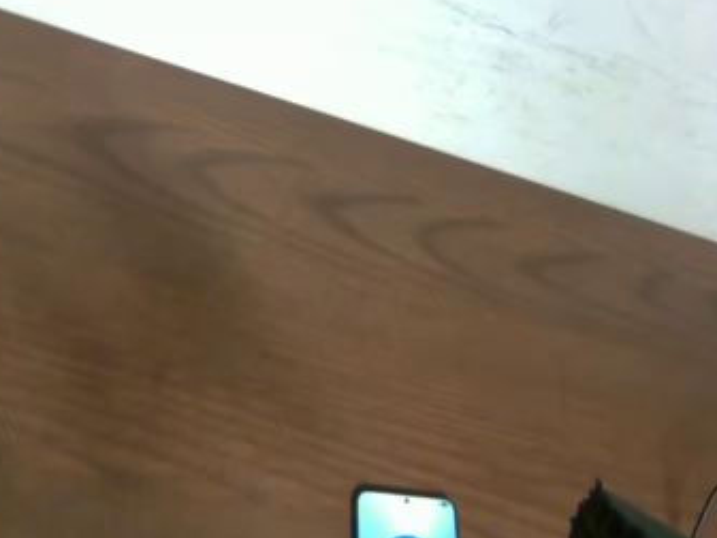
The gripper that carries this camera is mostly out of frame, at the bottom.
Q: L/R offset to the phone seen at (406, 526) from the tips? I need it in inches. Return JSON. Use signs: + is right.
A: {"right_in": 3.3}
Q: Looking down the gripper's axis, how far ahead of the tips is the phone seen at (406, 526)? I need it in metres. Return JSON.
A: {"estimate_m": 0.269}
